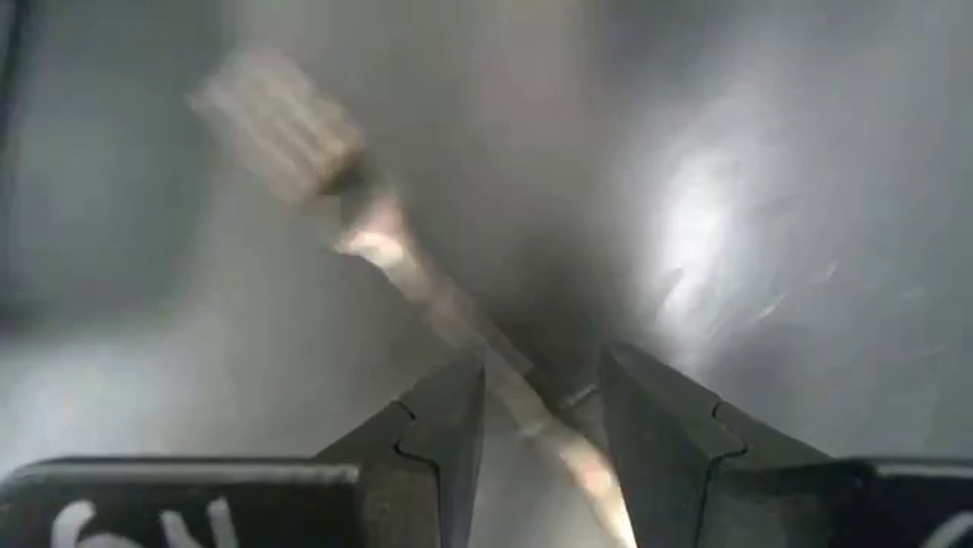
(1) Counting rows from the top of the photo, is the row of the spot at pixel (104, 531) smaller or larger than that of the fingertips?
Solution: larger
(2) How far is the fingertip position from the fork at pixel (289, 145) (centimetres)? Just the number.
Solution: 9.7
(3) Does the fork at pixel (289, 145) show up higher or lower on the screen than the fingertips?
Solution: higher
